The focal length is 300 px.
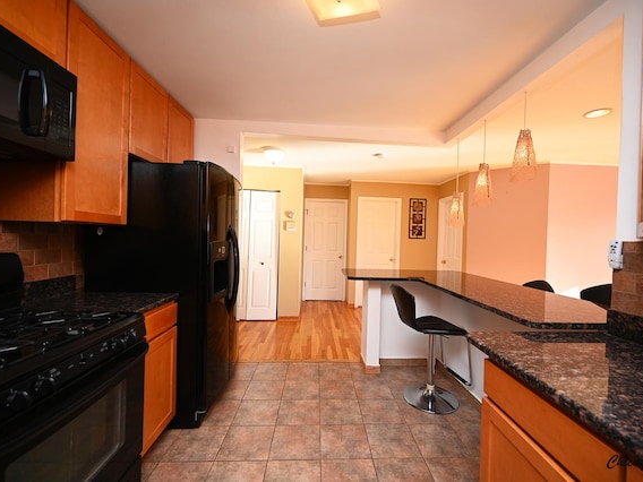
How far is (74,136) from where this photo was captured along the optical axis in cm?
138

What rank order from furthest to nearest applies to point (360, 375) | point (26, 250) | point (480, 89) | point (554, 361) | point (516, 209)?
point (516, 209), point (360, 375), point (480, 89), point (26, 250), point (554, 361)

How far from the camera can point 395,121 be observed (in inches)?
106

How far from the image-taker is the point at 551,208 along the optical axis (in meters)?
3.88

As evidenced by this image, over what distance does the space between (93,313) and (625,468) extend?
176 cm

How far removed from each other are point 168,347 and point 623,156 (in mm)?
2391

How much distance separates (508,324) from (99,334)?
2.12 m

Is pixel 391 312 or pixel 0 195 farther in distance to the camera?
pixel 391 312

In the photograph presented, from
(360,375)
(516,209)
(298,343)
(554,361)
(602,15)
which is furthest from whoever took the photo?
(516,209)

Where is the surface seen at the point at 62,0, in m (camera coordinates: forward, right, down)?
(1.37, -1.14, -1.06)

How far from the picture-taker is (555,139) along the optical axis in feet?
9.89

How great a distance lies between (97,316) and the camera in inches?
51.2

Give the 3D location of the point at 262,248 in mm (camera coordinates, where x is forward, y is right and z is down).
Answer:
(4406, -858, 108)

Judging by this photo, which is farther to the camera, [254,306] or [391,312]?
[254,306]

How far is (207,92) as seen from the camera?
2.29m

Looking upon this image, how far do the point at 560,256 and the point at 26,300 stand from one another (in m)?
5.27

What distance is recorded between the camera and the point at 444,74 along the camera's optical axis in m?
1.88

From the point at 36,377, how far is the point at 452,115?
2938 mm

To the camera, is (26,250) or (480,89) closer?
(26,250)

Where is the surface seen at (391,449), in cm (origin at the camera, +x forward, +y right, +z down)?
(169, 40, 120)

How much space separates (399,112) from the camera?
8.16ft

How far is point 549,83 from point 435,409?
223 centimetres

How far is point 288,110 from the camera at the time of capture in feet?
8.34
